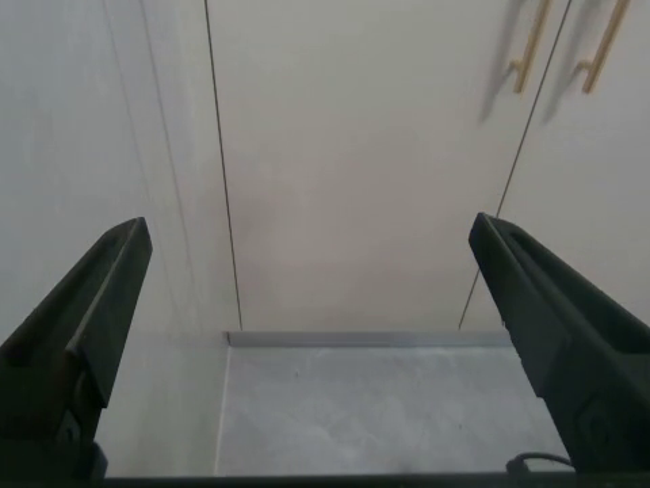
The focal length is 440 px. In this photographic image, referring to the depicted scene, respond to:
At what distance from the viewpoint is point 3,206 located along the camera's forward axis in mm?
165

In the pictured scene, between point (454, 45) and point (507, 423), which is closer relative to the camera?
point (454, 45)

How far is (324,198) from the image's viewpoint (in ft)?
1.97

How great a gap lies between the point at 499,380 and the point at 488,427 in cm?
9.8

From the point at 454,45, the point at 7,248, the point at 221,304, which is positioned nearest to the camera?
the point at 7,248

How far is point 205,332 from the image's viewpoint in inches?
23.73

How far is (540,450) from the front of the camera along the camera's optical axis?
76.5 centimetres

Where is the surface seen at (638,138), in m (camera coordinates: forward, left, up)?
(0.600, -0.399, 0.134)

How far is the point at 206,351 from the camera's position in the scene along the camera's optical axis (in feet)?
2.04

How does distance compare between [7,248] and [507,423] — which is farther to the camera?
[507,423]

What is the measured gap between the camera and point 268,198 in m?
0.59

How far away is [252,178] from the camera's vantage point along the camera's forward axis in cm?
56.7

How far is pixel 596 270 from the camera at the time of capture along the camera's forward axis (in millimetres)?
735

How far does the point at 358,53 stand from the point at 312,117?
86mm

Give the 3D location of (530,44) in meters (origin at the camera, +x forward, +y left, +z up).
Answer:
(0.498, -0.221, 0.217)

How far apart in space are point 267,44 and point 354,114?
0.13 metres

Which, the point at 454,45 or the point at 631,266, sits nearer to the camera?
the point at 454,45

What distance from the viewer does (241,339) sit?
0.83m

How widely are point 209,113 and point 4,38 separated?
351mm

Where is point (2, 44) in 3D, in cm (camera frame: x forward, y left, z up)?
(16.1, 12.8, 8.0)

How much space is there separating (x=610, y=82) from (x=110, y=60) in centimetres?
55.5

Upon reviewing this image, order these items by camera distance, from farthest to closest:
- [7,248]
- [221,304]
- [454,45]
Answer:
1. [221,304]
2. [454,45]
3. [7,248]

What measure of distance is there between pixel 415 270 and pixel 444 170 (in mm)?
174
